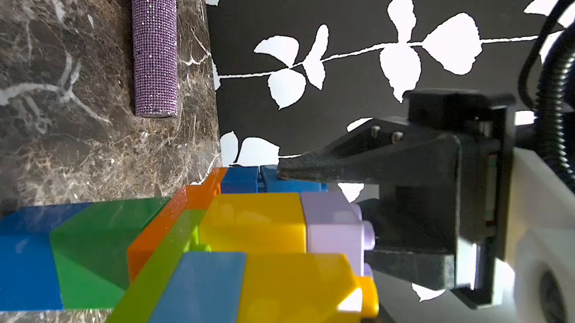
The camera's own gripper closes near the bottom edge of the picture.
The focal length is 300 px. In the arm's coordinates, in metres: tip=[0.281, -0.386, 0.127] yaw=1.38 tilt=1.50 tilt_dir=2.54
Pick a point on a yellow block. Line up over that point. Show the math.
Yellow block: at (255, 223)
Spot straight below the gripper: (246, 311)
Offset right in the image ≈ -0.007 m (measured in the arm's xy plane; from this camera angle, the point appears right of the landing spot)
Offset up in the image ≈ 0.024 m
Image right, in the arm's axes = (cos(yaw), sin(yaw)) = (cos(1.38), sin(1.38)) = (0.190, 0.982)
Image up, in the arm's axes = (-sin(yaw), cos(yaw)) = (-0.982, 0.190)
Move = offset right * image right + offset up * image up = -0.007 * (0.190, 0.982) + 0.024 * (-0.982, 0.190) = (-0.025, -0.002) m
Goal = tip + move = (0.281, -0.386) + (-0.025, -0.002) = (0.256, -0.388) m
Length of the move = sqrt((-0.025)^2 + (-0.002)^2) = 0.025 m
Lined up before moving (within 0.02 m)? 0.025 >= 0.02, so no
